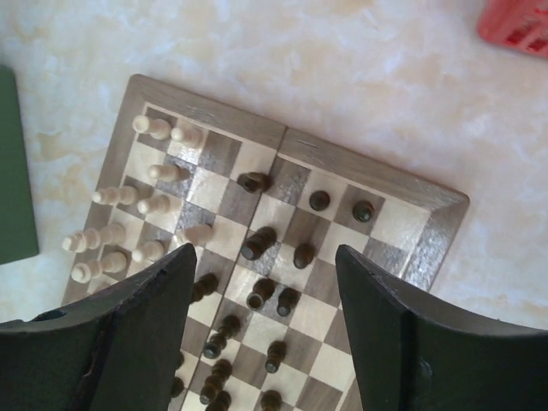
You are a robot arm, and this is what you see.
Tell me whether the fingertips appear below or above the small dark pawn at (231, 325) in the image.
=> Above.
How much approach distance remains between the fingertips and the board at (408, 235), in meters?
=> Approximately 0.061 m.
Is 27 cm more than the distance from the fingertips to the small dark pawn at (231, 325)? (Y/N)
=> Y.
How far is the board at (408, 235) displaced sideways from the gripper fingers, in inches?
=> Right 4.0 in.
